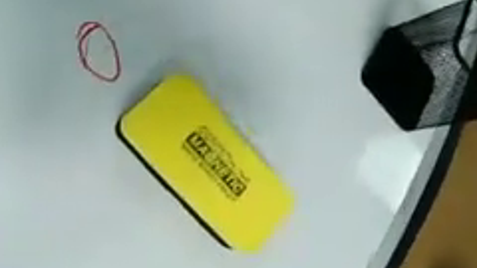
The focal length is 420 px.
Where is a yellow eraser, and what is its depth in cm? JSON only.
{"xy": [177, 132], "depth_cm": 22.5}
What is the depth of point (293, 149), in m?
0.292
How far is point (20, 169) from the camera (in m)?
0.203
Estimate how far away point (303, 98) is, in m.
0.303
